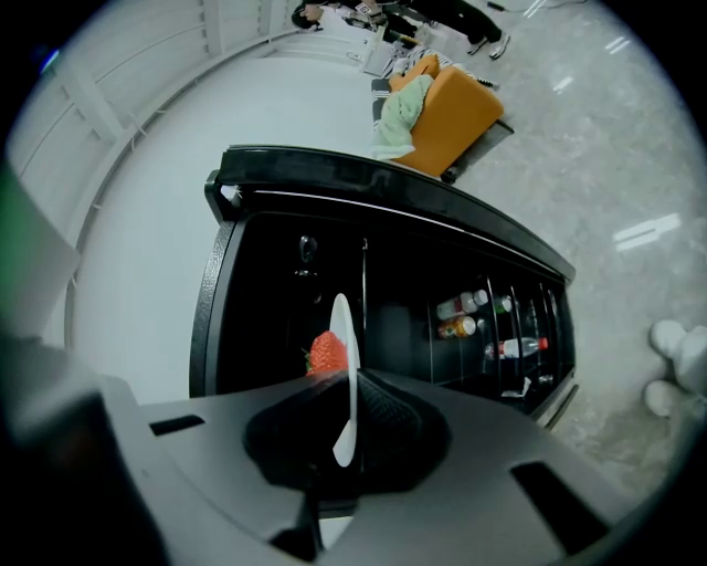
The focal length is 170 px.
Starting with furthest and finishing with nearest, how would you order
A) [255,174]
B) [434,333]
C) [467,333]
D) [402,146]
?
1. [402,146]
2. [434,333]
3. [467,333]
4. [255,174]

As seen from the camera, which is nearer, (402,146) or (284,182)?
(284,182)

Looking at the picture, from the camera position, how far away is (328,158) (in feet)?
0.48

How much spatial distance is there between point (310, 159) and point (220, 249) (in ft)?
0.43

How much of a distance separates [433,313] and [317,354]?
498 mm

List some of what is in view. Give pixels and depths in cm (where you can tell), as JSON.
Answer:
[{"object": "plate", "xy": [340, 318]}, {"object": "strawberry", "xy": [327, 352], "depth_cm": 12.3}]

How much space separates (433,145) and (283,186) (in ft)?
3.53

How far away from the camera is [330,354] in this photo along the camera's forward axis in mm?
122

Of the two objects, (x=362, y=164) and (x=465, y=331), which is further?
(x=465, y=331)

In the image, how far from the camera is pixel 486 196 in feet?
2.56

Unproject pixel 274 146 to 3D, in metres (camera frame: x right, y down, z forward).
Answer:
(-0.082, -0.141, 0.132)

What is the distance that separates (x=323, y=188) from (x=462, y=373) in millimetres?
685

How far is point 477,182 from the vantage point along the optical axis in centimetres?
82.8

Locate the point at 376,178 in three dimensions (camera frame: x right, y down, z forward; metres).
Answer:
(0.023, -0.114, 0.161)

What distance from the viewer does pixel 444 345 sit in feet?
1.66

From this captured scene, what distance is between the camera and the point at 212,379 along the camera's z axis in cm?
10.9

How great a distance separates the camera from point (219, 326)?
0.12 m

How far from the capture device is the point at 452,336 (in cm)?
46.4
